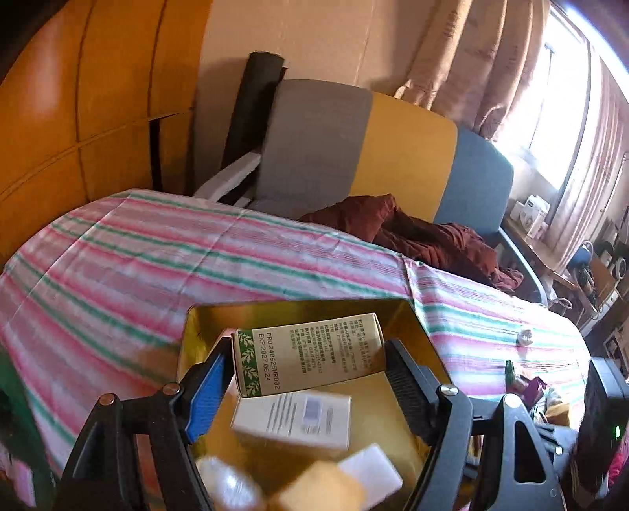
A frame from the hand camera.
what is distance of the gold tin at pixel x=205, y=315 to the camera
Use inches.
about 9.9 in
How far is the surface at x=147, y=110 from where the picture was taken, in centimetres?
about 64.0 cm
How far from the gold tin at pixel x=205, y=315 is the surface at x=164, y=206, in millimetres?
about 367 mm
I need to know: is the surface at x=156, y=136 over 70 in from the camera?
no
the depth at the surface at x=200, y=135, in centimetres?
about 108.0 cm
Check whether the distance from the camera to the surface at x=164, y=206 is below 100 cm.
yes
